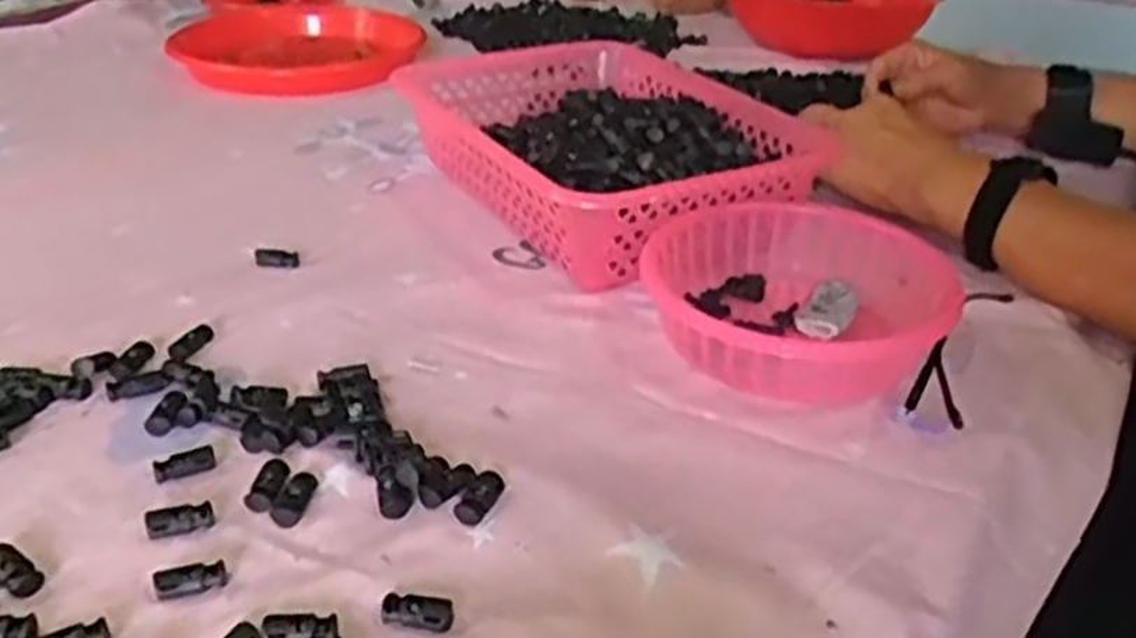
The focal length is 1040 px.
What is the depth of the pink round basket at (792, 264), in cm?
59.0
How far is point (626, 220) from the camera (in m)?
0.715
